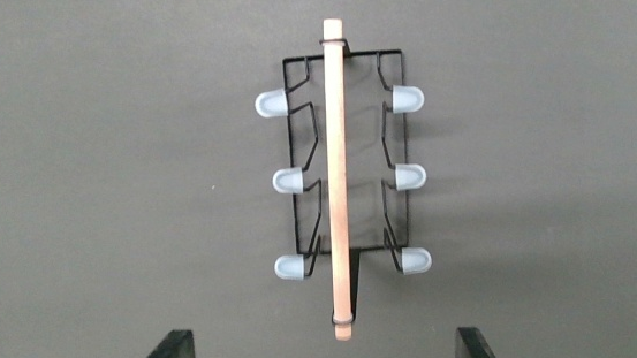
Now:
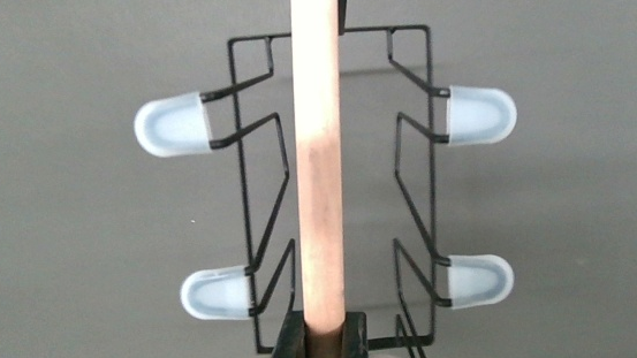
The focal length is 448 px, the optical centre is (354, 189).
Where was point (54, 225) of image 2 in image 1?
[93, 188]
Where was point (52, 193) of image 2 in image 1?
[93, 160]
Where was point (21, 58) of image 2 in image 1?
[75, 43]
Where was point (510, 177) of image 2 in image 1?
[487, 153]
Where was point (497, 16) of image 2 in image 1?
[475, 15]
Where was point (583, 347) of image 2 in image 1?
[552, 306]
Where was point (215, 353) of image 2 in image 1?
[228, 307]
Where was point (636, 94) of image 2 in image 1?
[593, 83]
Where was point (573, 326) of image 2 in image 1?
[542, 287]
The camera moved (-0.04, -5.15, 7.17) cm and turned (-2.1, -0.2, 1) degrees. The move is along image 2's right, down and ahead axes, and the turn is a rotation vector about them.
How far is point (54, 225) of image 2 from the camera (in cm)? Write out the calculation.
Match in image 1: (93, 188)
Lens distortion: small
Corrected for the turn = (93, 188) rotated by (2.1, 0.2, -1) degrees = (95, 176)
Disparity in y = 176 - 225 = -49 px
Pixels from centre = 176 - 189 = -13 px
Depth = (focal length * move down - pixels from centre * move ahead) / disparity = (448 * (-5.15) - (-13) * 7.17) / (-49) = (-2307.2 - (-93.21)) / (-49) = -2213.99 / (-49) = 45.2 cm
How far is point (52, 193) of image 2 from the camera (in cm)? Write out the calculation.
Match in image 1: (93, 160)
Lens distortion: small
Corrected for the turn = (93, 160) rotated by (2.1, 0.2, -1) degrees = (94, 148)
Disparity in y = 148 - 193 = -45 px
Pixels from centre = 148 - 189 = -41 px
Depth = (focal length * move down - pixels from centre * move ahead) / disparity = (448 * (-5.15) - (-41) * 7.17) / (-45) = (-2307.2 - (-293.97)) / (-45) = -2013.23 / (-45) = 44.7 cm
